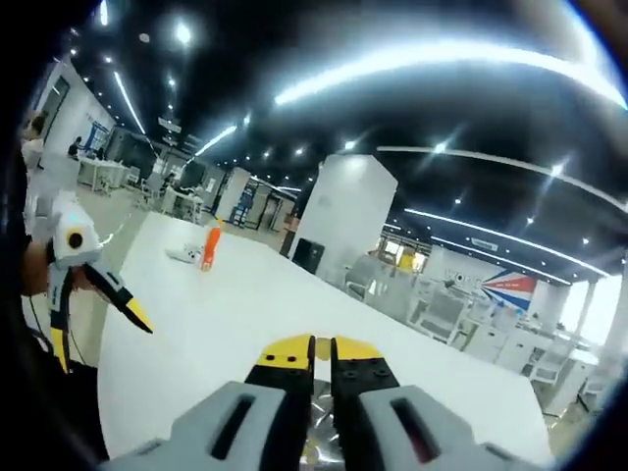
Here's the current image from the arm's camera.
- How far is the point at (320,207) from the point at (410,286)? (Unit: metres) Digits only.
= 2.08
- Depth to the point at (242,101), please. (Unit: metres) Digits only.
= 2.95
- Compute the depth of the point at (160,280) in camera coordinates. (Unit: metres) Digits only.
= 0.49
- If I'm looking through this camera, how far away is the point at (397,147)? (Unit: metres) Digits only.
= 2.87
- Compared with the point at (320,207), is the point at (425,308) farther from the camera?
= no
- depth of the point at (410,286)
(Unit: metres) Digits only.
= 2.10
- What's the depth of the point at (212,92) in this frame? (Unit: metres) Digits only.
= 2.77
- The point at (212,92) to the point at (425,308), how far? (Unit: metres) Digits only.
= 4.84
